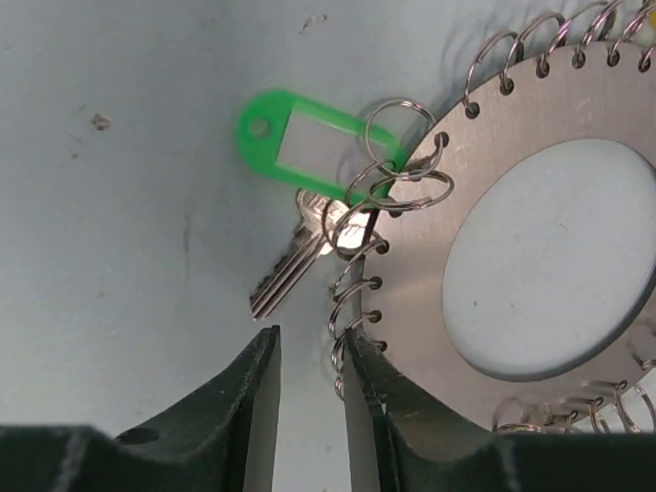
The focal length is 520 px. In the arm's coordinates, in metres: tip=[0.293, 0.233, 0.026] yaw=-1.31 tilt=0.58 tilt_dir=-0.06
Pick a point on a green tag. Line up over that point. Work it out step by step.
Green tag: at (263, 124)
Where the gripper would land: (303, 324)
Error right in the picture ≈ -0.010 m
Error up in the picture ≈ 0.059 m
Picture right, in the arm's axes = (cos(yaw), sin(yaw)) = (cos(-1.31), sin(-1.31)) = (0.258, -0.966)
Picture up, in the arm's axes = (-sin(yaw), cos(yaw)) = (0.966, 0.258)
Move = error right × picture right + error up × picture up = -0.010 × (0.258, -0.966) + 0.059 × (0.966, 0.258) = (0.054, 0.025) m
New position = tip + move = (0.293, 0.233) + (0.054, 0.025) = (0.347, 0.258) m
Length of the move = √(0.054² + 0.025²) = 0.060 m
Lined up before the move (within 0.02 m)? 0.060 ≥ 0.02, so no
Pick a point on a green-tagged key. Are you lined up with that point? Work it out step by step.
Green-tagged key: at (296, 139)
Where the gripper would land: (303, 324)
Error right in the picture ≈ -0.002 m
Error up in the picture ≈ 0.055 m
Picture right, in the arm's axes = (cos(yaw), sin(yaw)) = (cos(-1.31), sin(-1.31)) = (0.258, -0.966)
Picture up, in the arm's axes = (-sin(yaw), cos(yaw)) = (0.966, 0.258)
Move = error right × picture right + error up × picture up = -0.002 × (0.258, -0.966) + 0.055 × (0.966, 0.258) = (0.053, 0.016) m
New position = tip + move = (0.293, 0.233) + (0.053, 0.016) = (0.346, 0.249) m
Length of the move = √(0.053² + 0.016²) = 0.055 m
Lined up (within 0.02 m)? 0.055 ≥ 0.02, so no
